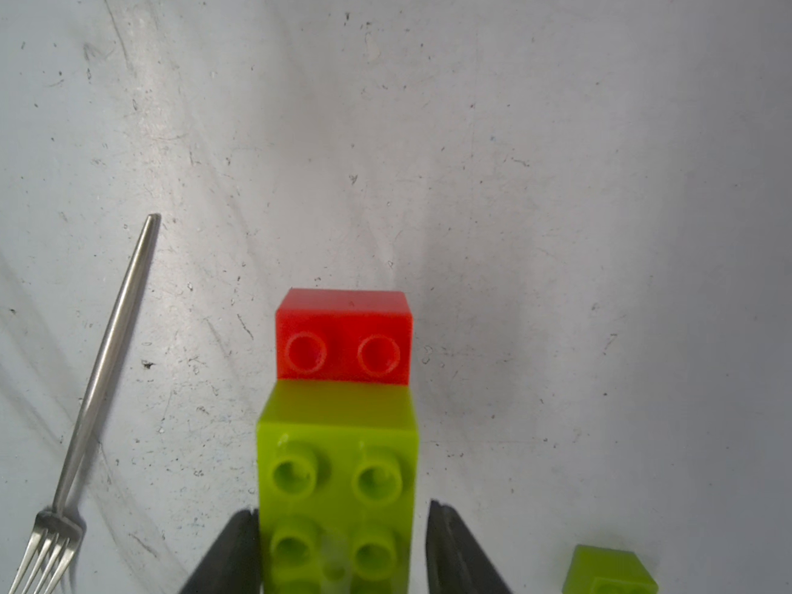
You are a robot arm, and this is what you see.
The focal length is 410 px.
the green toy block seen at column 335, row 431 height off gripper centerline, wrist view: Up 3.2 centimetres
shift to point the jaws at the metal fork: Left 16.3 centimetres; down 12.6 centimetres
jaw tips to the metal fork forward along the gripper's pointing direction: 8.6 centimetres
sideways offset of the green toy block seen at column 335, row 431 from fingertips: Left 0.2 centimetres
